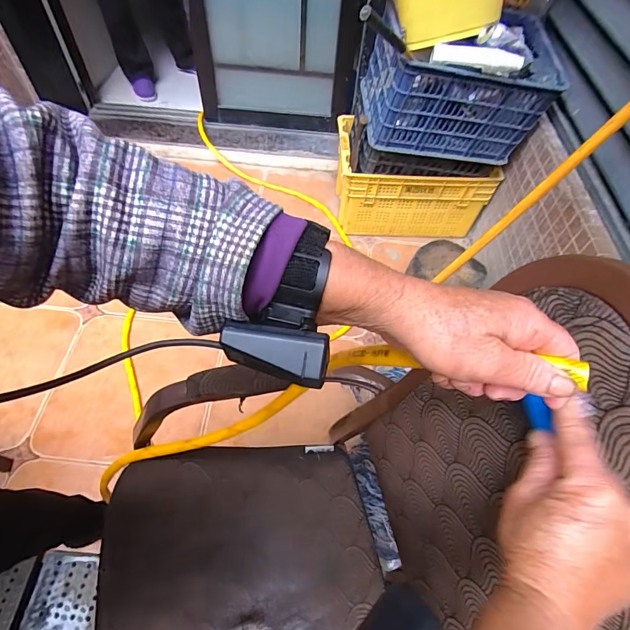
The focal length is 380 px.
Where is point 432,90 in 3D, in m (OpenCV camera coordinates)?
(0.315, -0.605, 1.064)

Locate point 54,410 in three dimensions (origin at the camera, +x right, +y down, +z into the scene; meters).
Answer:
(-0.742, 0.273, 1.065)

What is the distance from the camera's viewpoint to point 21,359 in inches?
45.08

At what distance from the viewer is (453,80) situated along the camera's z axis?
1039 millimetres

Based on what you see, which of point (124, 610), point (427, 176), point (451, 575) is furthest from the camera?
point (427, 176)

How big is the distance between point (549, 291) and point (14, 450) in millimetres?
1233

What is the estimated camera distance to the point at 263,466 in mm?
639

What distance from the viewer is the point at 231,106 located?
192.7 centimetres

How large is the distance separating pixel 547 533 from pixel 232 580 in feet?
1.567

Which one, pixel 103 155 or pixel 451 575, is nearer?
pixel 103 155

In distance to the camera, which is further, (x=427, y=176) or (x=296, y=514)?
(x=427, y=176)

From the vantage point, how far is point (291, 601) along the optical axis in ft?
1.781

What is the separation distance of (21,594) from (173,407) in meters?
0.718

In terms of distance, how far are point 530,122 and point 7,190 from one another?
132.1 centimetres

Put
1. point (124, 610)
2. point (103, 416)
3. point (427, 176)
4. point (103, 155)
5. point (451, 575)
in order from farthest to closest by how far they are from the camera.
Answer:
point (427, 176), point (103, 416), point (124, 610), point (451, 575), point (103, 155)

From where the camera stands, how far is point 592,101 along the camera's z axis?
3.574 ft

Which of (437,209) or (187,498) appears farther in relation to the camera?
(437,209)

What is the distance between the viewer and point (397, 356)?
0.321 metres

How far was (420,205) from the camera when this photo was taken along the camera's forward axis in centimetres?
144.8

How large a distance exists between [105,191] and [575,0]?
1.585 metres

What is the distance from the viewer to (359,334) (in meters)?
1.273

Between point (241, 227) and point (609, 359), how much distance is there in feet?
0.960

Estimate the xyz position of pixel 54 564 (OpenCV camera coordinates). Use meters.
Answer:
(-0.593, 0.569, 0.843)
